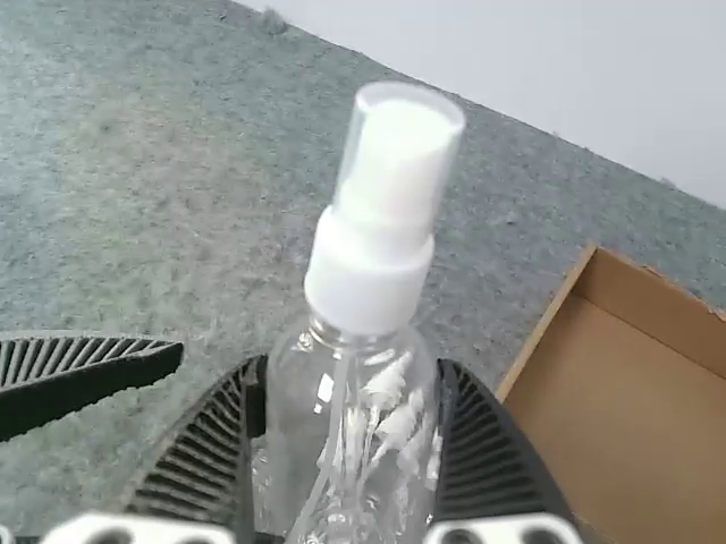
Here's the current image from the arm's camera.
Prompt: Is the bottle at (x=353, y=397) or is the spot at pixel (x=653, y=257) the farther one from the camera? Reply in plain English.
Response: The spot at pixel (x=653, y=257), I'd say.

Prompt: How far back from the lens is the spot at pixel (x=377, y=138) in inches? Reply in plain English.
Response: The spot at pixel (x=377, y=138) sits about 3.4 in away.

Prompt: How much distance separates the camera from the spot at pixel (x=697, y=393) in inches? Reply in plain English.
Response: The camera is 13.4 in from the spot at pixel (x=697, y=393).

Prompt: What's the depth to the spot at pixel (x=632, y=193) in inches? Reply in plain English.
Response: Around 17.6 in.

